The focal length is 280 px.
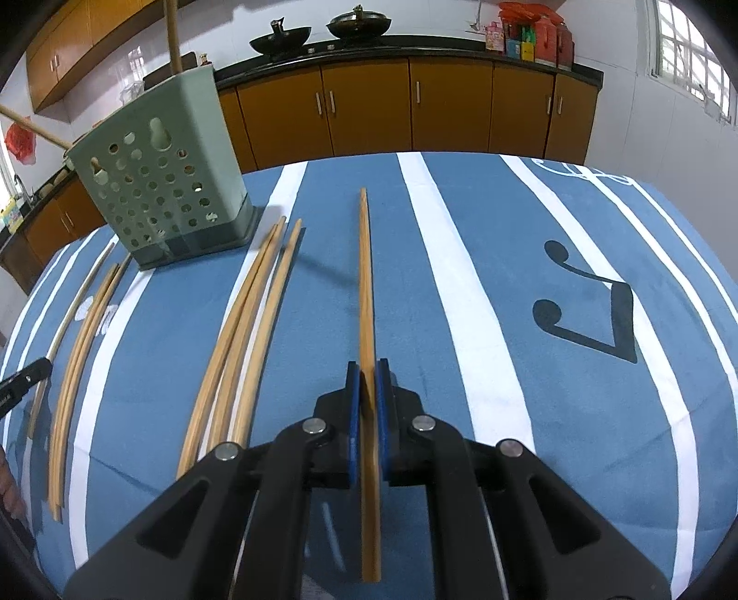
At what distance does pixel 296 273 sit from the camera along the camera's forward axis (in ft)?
0.595

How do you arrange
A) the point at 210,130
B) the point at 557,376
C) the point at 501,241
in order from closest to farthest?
1. the point at 557,376
2. the point at 210,130
3. the point at 501,241

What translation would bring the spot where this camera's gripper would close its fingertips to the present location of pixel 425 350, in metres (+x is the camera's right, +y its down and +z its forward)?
(0.028, -0.012, 0.009)

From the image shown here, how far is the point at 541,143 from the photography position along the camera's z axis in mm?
1188

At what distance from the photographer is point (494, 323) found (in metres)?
0.144

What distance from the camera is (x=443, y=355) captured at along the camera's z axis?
135 mm

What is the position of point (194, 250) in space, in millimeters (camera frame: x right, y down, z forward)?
(-145, -42, 203)

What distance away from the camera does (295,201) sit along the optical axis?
24.2cm

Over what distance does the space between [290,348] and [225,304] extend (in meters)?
0.063

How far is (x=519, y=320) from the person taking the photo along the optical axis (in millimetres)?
143

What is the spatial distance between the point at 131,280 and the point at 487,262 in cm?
30.8

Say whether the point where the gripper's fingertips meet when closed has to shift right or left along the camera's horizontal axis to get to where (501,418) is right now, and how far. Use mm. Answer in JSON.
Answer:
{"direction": "right", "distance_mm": 59}

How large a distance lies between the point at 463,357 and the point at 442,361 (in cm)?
1.1

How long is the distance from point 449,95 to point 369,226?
126.3cm

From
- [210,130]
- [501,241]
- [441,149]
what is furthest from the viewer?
[441,149]

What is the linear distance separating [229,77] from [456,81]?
3.336ft

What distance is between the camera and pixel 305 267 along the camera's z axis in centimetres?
18.4

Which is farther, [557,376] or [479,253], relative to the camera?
[479,253]

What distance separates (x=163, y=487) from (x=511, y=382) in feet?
0.610

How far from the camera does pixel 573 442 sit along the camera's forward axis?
95 mm

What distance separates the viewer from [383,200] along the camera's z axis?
0.760 ft

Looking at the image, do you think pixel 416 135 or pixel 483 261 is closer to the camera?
pixel 483 261

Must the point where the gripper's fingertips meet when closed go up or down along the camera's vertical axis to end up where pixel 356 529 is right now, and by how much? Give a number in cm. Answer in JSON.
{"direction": "down", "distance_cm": 5.5}

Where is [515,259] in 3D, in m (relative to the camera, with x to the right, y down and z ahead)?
(0.102, -0.029, 0.175)

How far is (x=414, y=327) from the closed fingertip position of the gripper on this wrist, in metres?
0.037

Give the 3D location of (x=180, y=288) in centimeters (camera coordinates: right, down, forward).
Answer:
(-14.5, -1.0, 18.5)
